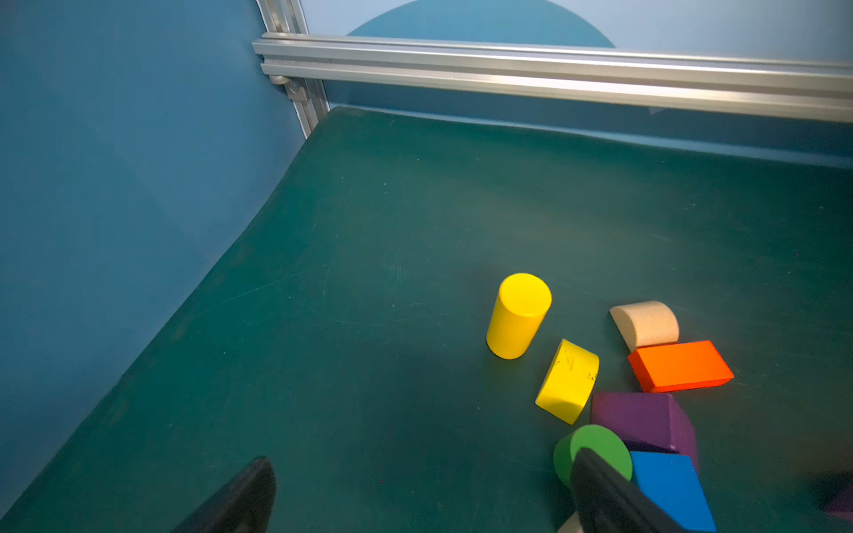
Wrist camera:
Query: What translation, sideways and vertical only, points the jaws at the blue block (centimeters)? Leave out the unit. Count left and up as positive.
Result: -12, -5
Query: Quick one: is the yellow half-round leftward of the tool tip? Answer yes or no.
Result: no
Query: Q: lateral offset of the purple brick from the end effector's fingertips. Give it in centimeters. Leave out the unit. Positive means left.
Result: -12
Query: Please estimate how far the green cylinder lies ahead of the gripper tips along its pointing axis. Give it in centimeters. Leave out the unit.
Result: 4
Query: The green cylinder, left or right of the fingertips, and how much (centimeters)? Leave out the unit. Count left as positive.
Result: -10
